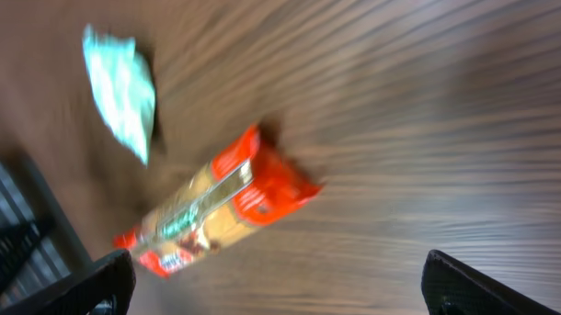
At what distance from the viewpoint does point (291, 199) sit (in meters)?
0.24

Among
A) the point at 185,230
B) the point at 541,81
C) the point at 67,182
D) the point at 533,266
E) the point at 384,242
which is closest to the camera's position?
the point at 541,81

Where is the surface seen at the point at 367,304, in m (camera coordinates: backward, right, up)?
(-0.279, 0.081, -0.138)

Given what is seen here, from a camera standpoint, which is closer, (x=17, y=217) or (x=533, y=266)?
(x=533, y=266)

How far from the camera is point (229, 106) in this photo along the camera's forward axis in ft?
0.88

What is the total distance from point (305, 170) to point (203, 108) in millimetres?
115

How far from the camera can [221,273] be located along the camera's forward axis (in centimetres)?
38.5

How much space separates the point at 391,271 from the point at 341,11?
206 mm

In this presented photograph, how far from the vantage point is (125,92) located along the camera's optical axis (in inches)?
11.70

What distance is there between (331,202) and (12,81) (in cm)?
55.0

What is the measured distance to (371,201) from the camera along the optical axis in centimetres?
23.4

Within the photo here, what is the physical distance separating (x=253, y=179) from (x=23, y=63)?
44.1 centimetres

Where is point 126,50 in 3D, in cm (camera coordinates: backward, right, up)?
(-26.7, -14.0, 9.7)

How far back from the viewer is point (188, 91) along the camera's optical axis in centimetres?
28.5

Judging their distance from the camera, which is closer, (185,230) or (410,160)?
(410,160)

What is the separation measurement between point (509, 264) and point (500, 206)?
0.04 meters

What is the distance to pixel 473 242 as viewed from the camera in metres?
0.21

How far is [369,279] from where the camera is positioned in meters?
0.27

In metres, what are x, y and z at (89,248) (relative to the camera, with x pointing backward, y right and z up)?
(-0.601, -0.390, -0.186)

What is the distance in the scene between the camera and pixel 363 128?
0.701 feet

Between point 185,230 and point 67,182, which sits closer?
point 185,230

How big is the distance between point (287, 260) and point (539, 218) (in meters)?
0.21

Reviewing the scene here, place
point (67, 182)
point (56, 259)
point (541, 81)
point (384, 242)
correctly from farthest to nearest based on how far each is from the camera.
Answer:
point (56, 259) > point (67, 182) > point (384, 242) > point (541, 81)
